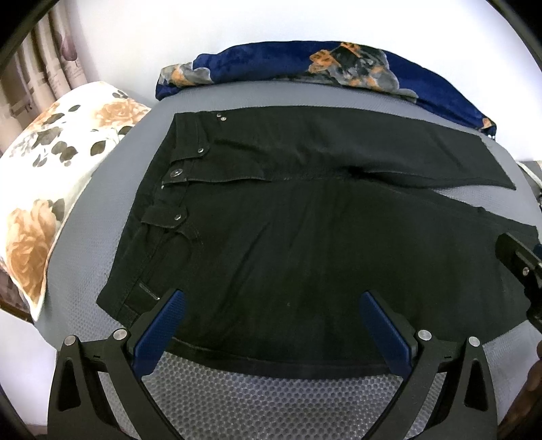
Out of the point at (x=216, y=329) and the point at (x=158, y=352), closest to the camera is the point at (x=158, y=352).
The camera is separated from the point at (x=413, y=259) by 176 mm.
The distance between the camera and the point at (x=127, y=250) comes out to 192 mm.
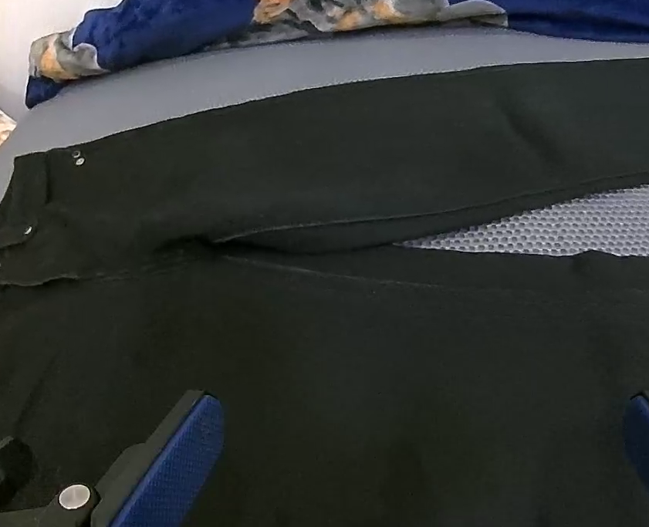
Out of the point at (x=45, y=273) and the point at (x=298, y=126), closest to the camera is the point at (x=45, y=273).
The camera is separated from the point at (x=329, y=476) by 197 mm.
The distance between the camera and the point at (x=170, y=511) comes out to 86 mm.
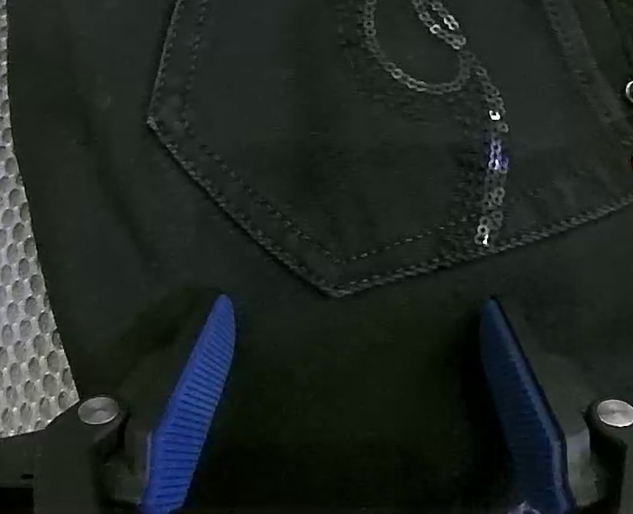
Out of the point at (x=311, y=70) and the point at (x=58, y=456), closest to the camera is the point at (x=58, y=456).
The camera is separated from the point at (x=517, y=439) by 88 mm.
The distance between the camera and the point at (x=476, y=277) comes out to 124 mm.
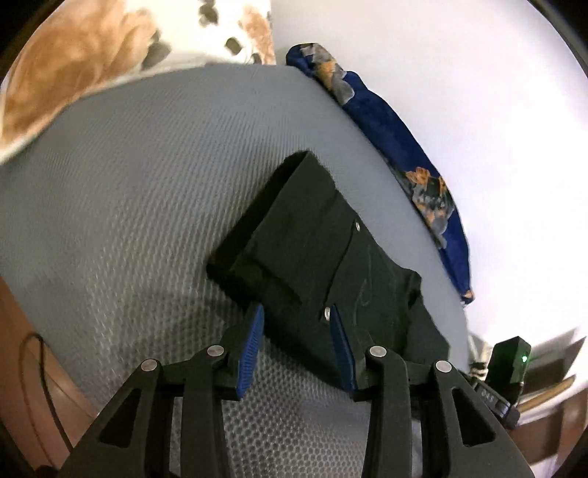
Out of the point at (x=133, y=255) and the point at (x=437, y=182), closest to the camera is the point at (x=133, y=255).
The camera is separated from the point at (x=404, y=73) by 433 mm.
The distance between the camera and the point at (x=110, y=236) comes out to 109 mm.
